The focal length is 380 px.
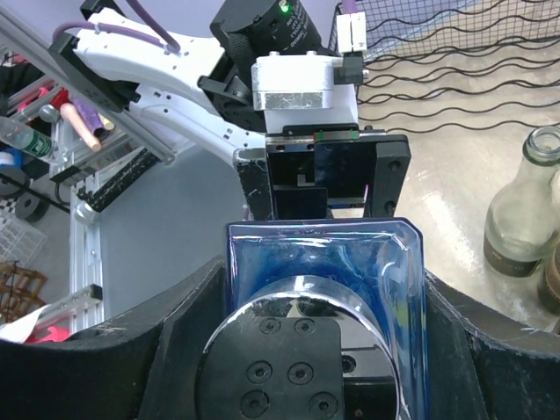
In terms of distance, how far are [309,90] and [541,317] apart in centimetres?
47.7

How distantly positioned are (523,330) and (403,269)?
0.044 m

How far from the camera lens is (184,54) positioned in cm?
39.2

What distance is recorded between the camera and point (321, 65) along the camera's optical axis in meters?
0.191

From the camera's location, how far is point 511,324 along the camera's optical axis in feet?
0.284

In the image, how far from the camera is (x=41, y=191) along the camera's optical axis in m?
2.303

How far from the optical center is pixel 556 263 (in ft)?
1.182

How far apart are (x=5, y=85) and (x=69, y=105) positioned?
511mm

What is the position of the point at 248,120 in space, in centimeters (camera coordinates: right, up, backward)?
(-2.9, 8.4, -36.8)

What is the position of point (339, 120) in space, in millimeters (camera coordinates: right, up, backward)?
(39, 57, -244)

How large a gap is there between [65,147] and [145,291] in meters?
0.650

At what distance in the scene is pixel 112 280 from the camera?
0.830 m

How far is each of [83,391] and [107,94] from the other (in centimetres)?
50.6

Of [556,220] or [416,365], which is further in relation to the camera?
[556,220]

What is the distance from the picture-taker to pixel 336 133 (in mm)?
243

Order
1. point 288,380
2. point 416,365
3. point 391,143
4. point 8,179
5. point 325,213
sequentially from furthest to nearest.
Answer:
1. point 8,179
2. point 325,213
3. point 391,143
4. point 416,365
5. point 288,380

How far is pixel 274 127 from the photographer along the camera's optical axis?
0.824ft

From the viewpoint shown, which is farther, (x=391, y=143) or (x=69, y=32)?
(x=69, y=32)

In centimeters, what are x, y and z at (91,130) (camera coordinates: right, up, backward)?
(-52.5, 22.4, -113.0)

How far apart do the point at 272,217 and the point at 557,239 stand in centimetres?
32.0

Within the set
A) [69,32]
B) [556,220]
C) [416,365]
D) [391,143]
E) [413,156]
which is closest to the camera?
[416,365]

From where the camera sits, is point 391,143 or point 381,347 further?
point 391,143

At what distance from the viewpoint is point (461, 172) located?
595mm
